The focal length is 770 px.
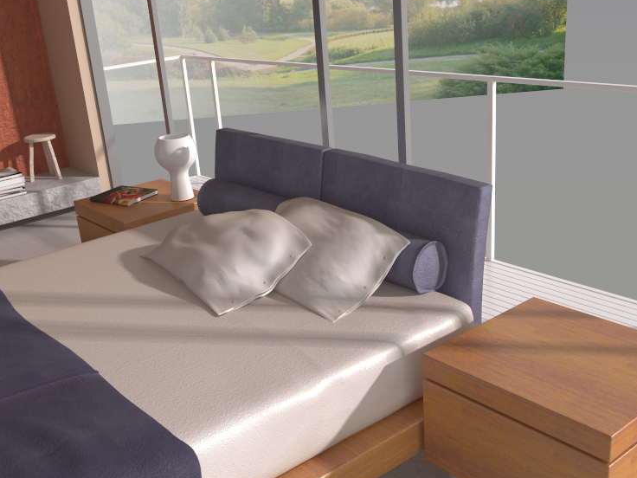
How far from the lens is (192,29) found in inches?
867

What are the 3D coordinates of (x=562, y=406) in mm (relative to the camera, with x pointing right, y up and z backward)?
(638, -439, -2010)

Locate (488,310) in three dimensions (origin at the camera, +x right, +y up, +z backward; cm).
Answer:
(82, -34, -370)

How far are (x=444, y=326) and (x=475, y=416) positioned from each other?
1.27ft

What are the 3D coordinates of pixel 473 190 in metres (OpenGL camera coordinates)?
(0.54, 0.17, -2.67)

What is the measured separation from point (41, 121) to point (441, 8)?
692 inches

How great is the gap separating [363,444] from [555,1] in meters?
21.8

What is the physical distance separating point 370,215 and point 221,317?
764 mm

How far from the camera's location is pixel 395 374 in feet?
7.93

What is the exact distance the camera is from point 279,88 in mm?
22596

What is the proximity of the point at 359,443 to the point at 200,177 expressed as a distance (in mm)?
4465

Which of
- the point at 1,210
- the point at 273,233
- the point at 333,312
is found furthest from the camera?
the point at 1,210

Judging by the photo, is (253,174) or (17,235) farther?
(17,235)

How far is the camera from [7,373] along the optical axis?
2.34m

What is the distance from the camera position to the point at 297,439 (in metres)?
2.20

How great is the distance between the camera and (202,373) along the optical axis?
2305mm

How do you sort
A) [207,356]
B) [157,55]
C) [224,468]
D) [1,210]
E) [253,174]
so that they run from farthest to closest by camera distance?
1. [1,210]
2. [157,55]
3. [253,174]
4. [207,356]
5. [224,468]

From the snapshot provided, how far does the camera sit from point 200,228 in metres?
3.11

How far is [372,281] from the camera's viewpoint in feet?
8.87

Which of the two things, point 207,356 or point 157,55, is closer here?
point 207,356

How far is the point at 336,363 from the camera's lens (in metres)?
2.31

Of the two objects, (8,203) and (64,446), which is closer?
(64,446)

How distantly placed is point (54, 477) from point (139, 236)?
6.14ft
